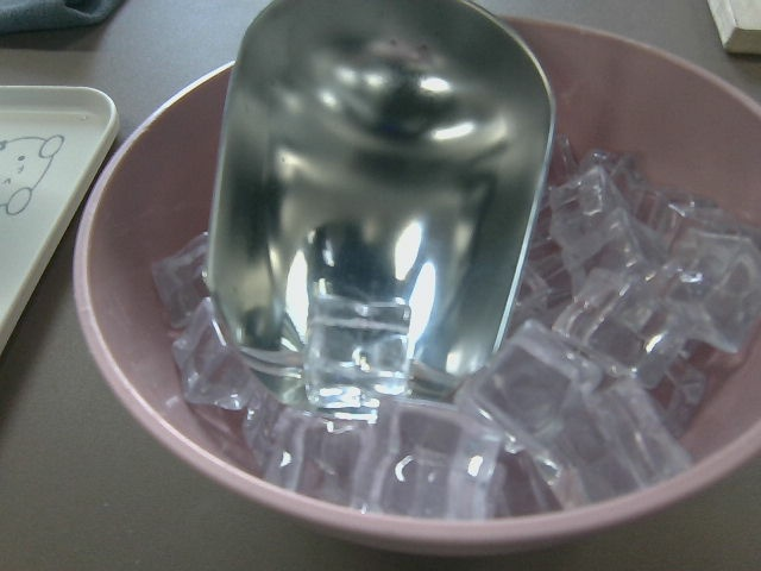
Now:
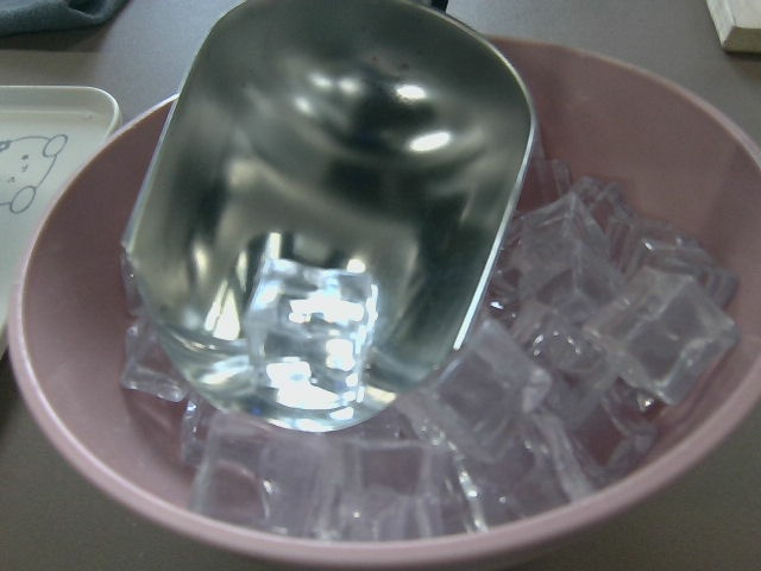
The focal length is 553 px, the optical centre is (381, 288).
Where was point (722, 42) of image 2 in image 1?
[724, 43]
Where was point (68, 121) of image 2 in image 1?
[64, 122]
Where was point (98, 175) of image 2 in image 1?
moved
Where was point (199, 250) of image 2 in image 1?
moved
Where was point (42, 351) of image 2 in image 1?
moved
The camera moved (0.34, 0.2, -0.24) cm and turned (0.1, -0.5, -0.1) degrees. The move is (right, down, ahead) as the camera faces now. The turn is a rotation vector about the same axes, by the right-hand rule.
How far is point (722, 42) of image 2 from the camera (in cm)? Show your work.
Match in image 1: (724, 43)
Lens distortion: small
Without the rotation = (724, 43) rotated by (-0.1, 0.5, 0.1) degrees = (731, 43)
Parallax in x = 731 - 722 = 9 px, too small to triangulate
Depth by eye ~ 32.8 cm
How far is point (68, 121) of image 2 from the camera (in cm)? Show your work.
Match in image 1: (64, 122)
Lens distortion: small
Without the rotation = (64, 122) rotated by (-0.1, 0.5, 0.1) degrees = (71, 123)
Parallax in x = 71 - 68 = 3 px, too small to triangulate
Depth by eye ~ 33.1 cm
